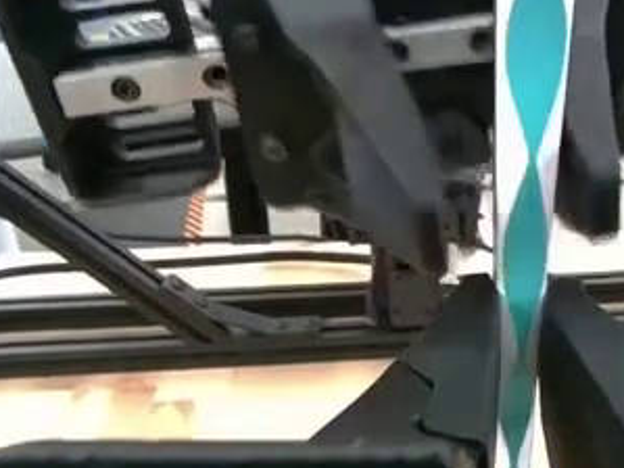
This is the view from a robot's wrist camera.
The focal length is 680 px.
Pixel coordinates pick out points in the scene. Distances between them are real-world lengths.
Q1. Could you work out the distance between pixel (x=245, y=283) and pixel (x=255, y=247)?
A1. ~6.1 cm

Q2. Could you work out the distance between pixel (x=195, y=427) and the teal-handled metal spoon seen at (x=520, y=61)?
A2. ~39.6 cm

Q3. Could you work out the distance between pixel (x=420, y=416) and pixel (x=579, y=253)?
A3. ~57.4 cm

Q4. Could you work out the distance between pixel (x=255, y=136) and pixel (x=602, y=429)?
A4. ~10.2 cm

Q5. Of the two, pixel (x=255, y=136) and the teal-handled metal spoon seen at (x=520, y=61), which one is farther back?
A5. Pixel (x=255, y=136)

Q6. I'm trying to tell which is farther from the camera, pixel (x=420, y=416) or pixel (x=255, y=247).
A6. Pixel (x=255, y=247)

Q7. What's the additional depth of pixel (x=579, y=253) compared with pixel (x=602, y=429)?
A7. ~52.0 cm

